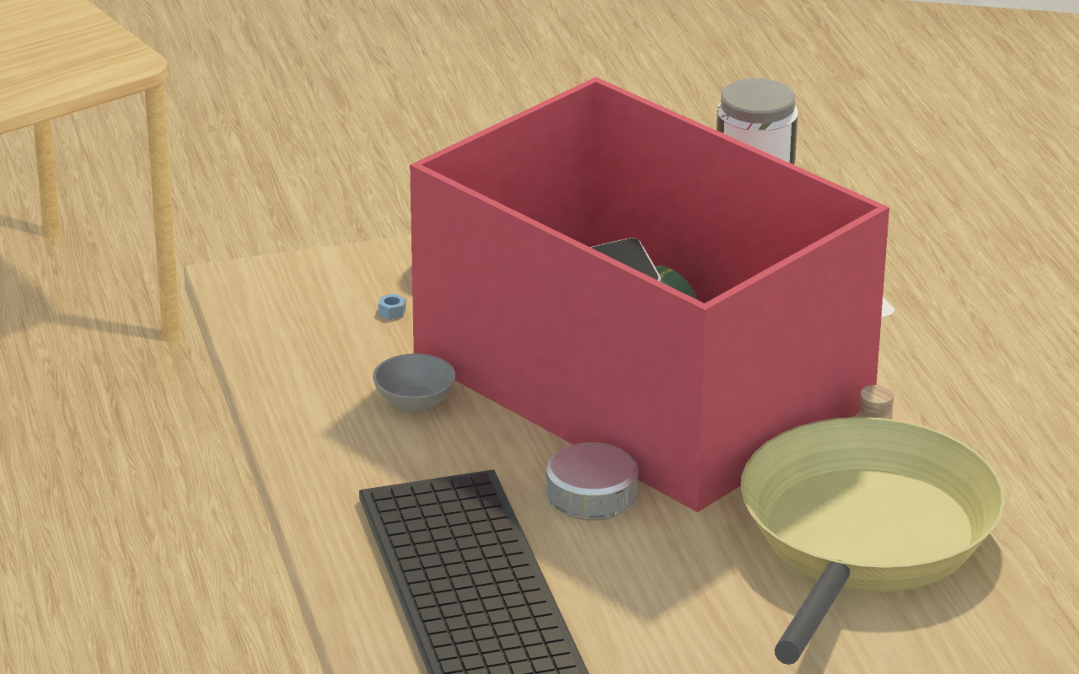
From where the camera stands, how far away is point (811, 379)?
294.1 cm

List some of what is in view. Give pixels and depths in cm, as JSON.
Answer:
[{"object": "pan", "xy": [867, 509], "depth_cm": 288.3}, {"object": "nut", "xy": [392, 306], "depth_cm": 316.7}]

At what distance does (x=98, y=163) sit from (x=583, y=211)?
210.3cm

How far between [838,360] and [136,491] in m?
1.64

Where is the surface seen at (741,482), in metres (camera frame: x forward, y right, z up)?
(2.848, 0.185, -0.133)

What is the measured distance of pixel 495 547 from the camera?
280.8cm

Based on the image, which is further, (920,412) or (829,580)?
(920,412)

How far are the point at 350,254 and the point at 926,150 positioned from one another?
6.937ft

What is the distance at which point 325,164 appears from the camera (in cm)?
515.4

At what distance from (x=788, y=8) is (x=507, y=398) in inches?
108.62

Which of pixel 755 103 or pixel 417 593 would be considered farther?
pixel 755 103

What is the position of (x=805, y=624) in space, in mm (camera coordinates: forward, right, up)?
(2629, 225, -243)

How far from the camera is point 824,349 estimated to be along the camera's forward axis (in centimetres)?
293.7

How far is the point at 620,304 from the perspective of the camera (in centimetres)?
284.8

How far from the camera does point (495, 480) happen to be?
290.3 centimetres

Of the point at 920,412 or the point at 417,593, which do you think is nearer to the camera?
the point at 417,593

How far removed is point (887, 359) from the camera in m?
4.65

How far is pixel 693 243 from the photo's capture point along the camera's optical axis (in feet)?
10.27
